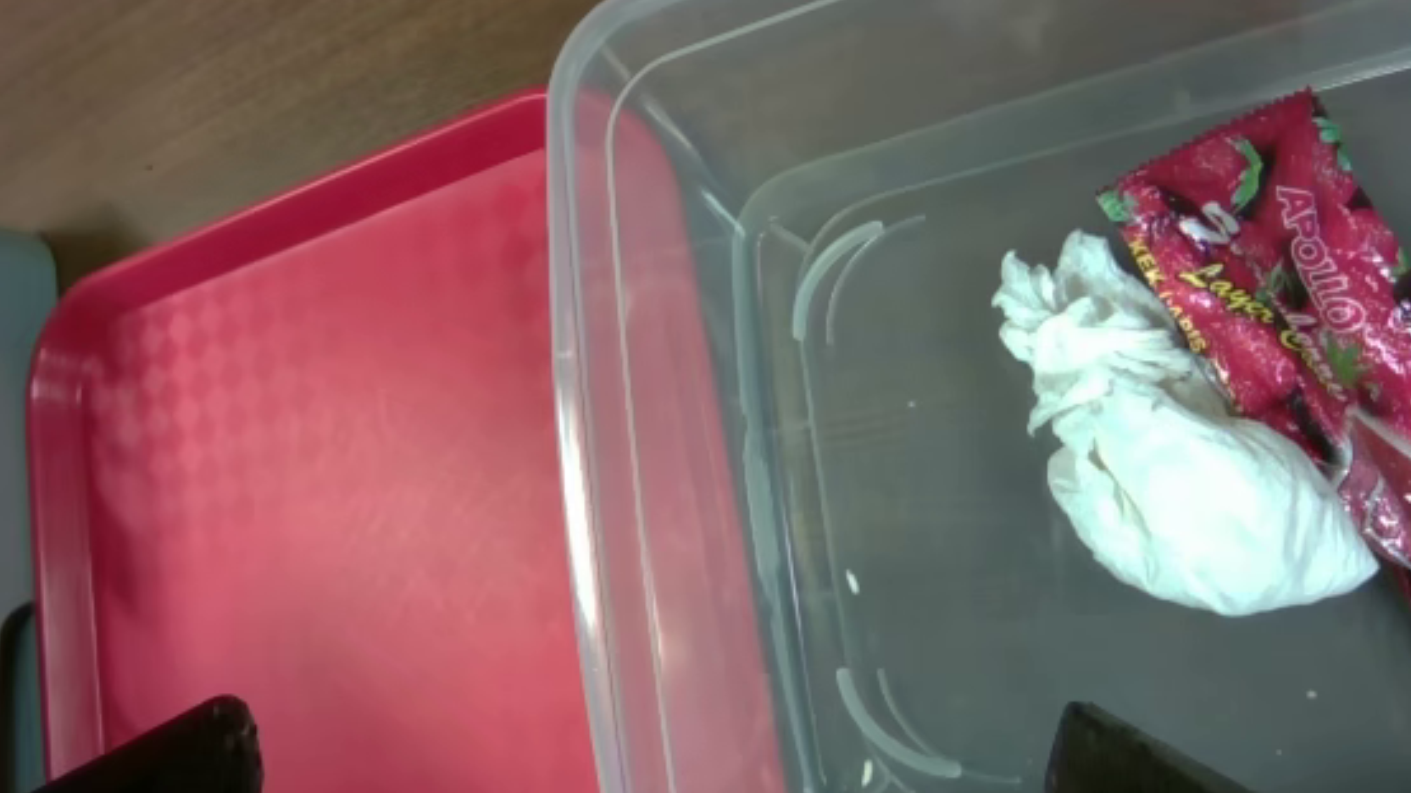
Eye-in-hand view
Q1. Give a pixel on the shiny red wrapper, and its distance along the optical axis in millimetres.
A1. column 1320, row 313, 174 mm

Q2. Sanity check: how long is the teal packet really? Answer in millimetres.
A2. no teal packet visible

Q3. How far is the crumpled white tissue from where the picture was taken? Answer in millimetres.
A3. 159 mm

